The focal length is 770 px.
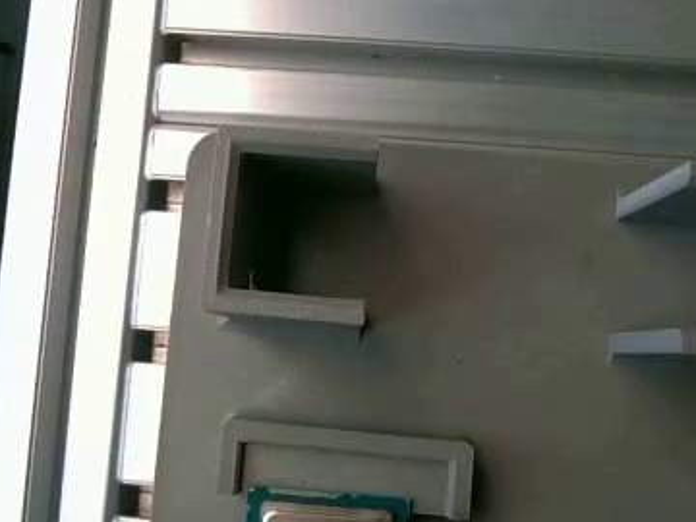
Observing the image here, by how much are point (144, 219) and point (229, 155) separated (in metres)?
0.056

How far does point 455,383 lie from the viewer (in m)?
0.188

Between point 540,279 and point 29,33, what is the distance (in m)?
0.149

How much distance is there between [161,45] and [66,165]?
0.136 ft

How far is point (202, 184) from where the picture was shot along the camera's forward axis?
0.191 m

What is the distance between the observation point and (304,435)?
0.580 feet

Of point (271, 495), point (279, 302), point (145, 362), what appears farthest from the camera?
point (145, 362)

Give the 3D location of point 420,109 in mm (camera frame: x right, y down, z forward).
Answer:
(19, -39, 203)

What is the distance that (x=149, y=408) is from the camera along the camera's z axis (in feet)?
0.637

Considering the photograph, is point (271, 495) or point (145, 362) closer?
point (271, 495)

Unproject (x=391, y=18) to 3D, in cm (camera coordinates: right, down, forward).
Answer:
(1.1, -6.4, 20.5)

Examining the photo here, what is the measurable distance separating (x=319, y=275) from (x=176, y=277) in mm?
36

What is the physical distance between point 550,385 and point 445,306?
0.031 m

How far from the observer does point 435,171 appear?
19.4 centimetres

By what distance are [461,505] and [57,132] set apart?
0.458 ft

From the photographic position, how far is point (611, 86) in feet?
0.673

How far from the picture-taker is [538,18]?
8.06 inches

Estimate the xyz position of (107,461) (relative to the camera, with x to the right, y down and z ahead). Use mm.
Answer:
(-62, 52, 193)

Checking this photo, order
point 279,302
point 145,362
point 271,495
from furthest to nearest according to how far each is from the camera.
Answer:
point 145,362 > point 271,495 > point 279,302

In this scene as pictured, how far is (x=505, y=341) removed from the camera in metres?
0.189

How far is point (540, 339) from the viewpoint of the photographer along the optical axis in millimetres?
189
